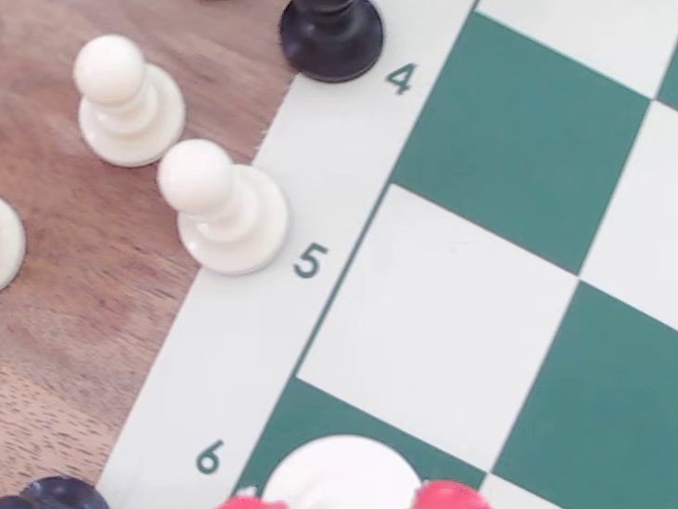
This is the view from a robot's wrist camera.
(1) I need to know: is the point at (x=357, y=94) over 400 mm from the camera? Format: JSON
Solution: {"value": false}
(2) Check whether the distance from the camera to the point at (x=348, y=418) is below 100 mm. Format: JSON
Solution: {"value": false}
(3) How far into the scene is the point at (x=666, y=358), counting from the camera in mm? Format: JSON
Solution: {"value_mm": 193}
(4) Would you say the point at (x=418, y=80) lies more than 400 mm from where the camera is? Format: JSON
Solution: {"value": false}
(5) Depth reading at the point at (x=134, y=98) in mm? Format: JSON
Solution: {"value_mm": 178}
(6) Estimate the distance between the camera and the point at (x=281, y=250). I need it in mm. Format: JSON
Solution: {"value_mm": 195}
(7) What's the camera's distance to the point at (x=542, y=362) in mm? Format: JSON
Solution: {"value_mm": 192}
